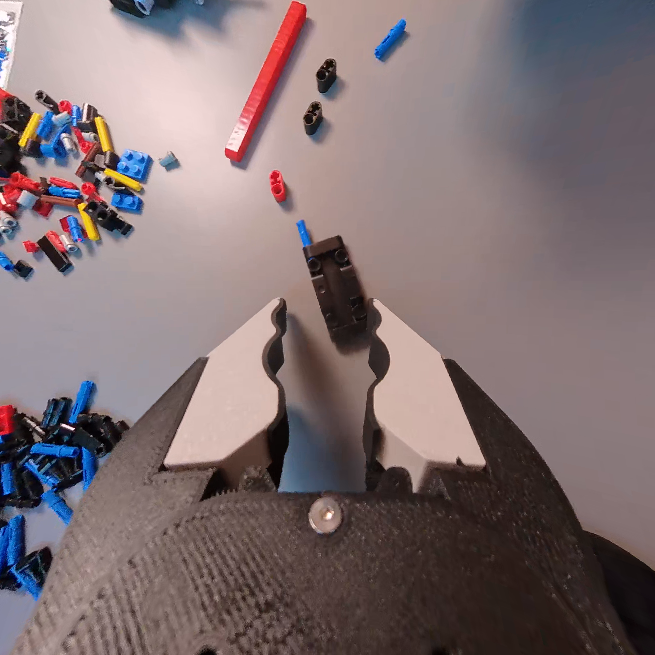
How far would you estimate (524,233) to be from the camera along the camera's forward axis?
0.154 metres

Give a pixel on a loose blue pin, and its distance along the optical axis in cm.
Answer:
(390, 39), 16.1 cm

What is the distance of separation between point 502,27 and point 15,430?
0.369 meters

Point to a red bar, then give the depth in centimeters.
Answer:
(265,81), 16.1 centimeters

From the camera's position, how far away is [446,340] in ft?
0.501

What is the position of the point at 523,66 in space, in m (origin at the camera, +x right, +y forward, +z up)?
(0.115, 0.161, 0.153)

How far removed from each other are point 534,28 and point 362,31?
0.101 metres

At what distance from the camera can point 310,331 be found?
157mm

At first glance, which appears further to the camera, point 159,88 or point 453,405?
point 159,88

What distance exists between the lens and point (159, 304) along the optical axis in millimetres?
163

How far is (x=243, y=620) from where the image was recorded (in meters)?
0.039

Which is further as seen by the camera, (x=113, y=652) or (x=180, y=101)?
(x=180, y=101)

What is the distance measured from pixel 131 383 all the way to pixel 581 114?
0.992ft

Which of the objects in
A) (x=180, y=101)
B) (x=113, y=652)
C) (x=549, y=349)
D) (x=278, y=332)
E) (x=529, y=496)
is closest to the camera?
(x=113, y=652)

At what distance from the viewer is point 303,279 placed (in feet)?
0.525

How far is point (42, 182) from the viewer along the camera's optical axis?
0.540 feet

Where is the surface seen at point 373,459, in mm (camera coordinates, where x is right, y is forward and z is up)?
(24, 147, -71)

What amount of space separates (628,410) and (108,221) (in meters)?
0.306

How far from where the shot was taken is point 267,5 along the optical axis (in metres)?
0.173

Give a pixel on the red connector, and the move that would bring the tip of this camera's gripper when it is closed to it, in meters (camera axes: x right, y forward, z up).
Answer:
(277, 185), offset (-0.028, 0.004, 0.067)
